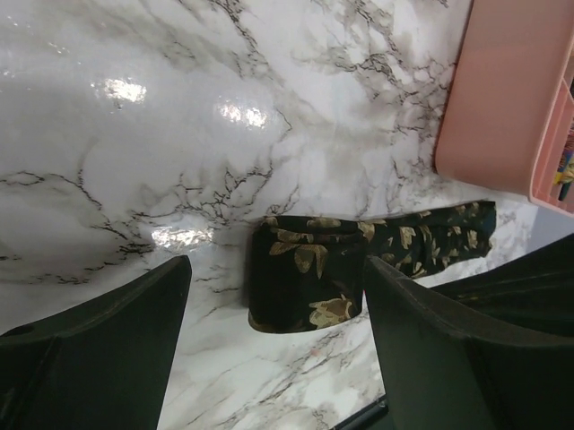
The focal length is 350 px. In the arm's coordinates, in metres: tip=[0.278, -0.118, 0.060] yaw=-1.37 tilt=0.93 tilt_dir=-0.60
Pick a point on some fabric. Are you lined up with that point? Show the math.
Fabric: at (308, 260)
Where the gripper would land, going straight down: (214, 237)
Offset right in the image ≈ 0.029 m
Offset up in the image ≈ -0.009 m
Image right, in the arm's axes = (cos(yaw), sin(yaw)) = (cos(-1.37), sin(-1.37)) = (0.199, -0.980)
Image up, in the arm's axes = (-sin(yaw), cos(yaw)) = (0.980, 0.199)
Move = offset right × image right + offset up × image up = 0.029 × (0.199, -0.980) + (-0.009) × (0.980, 0.199) = (-0.003, -0.030) m
Target = tip + move = (0.278, -0.118) + (-0.003, -0.030) = (0.275, -0.148) m
Distance to move = √((-0.003)² + (-0.030)²) = 0.030 m
Lined up (within 0.02 m)? 0.030 ≥ 0.02, so no
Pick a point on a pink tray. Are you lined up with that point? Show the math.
Pink tray: at (508, 116)
Where the gripper would land, going straight down: (214, 237)
Offset right in the image ≈ 0.228 m
Offset up in the image ≈ 0.060 m
Image right, in the arm's axes = (cos(yaw), sin(yaw)) = (cos(-1.37), sin(-1.37)) = (0.199, -0.980)
Image up, in the arm's axes = (-sin(yaw), cos(yaw)) = (0.980, 0.199)
Move = offset right × image right + offset up × image up = 0.228 × (0.199, -0.980) + 0.060 × (0.980, 0.199) = (0.104, -0.211) m
Target = tip + move = (0.278, -0.118) + (0.104, -0.211) = (0.382, -0.329) m
Distance to move = √(0.104² + (-0.211)²) = 0.235 m
Lined up (within 0.02 m)? 0.235 ≥ 0.02, so no
